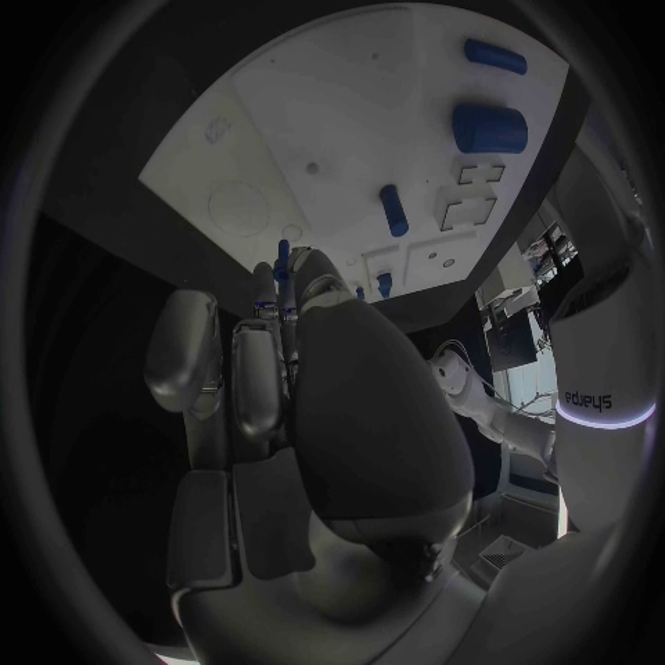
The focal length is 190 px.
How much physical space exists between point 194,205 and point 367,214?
0.173 meters

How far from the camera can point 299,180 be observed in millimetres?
133

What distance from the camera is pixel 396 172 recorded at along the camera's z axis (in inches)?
5.27

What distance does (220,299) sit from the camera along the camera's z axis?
11.75 inches

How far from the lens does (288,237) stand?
203mm

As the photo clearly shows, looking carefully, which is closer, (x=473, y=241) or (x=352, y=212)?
(x=352, y=212)

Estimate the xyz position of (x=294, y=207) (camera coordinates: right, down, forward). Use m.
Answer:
(-0.033, -0.098, 0.166)

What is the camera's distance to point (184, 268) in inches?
8.10

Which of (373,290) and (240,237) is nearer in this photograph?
(240,237)

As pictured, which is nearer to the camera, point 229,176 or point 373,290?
point 229,176

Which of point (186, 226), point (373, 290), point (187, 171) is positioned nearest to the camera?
point (187, 171)

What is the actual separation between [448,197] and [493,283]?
1493mm

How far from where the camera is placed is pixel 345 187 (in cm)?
14.6

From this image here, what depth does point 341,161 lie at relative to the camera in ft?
0.403

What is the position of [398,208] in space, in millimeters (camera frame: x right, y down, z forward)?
(59, -83, 138)

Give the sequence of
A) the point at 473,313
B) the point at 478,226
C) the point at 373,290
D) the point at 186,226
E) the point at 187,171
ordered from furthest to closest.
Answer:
1. the point at 473,313
2. the point at 373,290
3. the point at 478,226
4. the point at 186,226
5. the point at 187,171

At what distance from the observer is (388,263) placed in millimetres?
264

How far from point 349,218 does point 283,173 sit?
82mm

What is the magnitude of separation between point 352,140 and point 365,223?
8.7 centimetres

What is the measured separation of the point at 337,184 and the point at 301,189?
0.031m

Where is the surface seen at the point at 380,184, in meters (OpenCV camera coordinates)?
(0.047, -0.105, 0.144)

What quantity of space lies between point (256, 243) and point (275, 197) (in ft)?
0.197

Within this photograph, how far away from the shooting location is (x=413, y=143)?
0.111 metres
